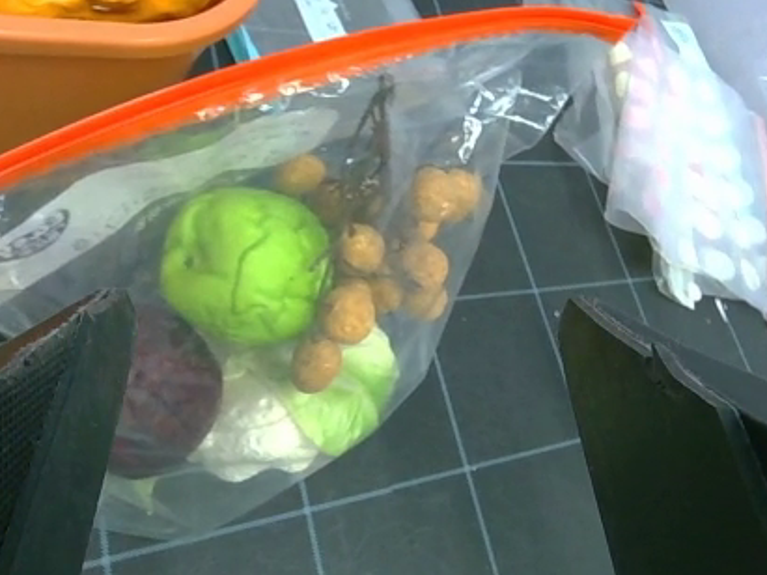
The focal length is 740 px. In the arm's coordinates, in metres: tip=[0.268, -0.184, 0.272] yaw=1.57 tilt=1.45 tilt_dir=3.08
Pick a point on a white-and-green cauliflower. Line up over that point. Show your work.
White-and-green cauliflower: pixel (278, 417)
Going straight down, the gripper lands at: (118, 510)
Error right in the image ≈ 0.049 m
Error up in the image ≈ 0.032 m
Image right, in the arm's axes = (cos(yaw), sin(yaw)) = (cos(1.57), sin(1.57)) = (0.001, 1.000)
Image up, in the arm's axes = (-sin(yaw), cos(yaw)) = (-1.000, 0.001)
Move = error right * image right + error up * image up = 0.049 * (0.001, 1.000) + 0.032 * (-1.000, 0.001) = (-0.032, 0.049) m
New position = tip + move = (0.268, -0.184) + (-0.032, 0.049) = (0.236, -0.135) m
Length of the move = sqrt((-0.032)^2 + 0.049^2) = 0.059 m
Lined up already (within 0.02 m)? 0.059 >= 0.02, so no
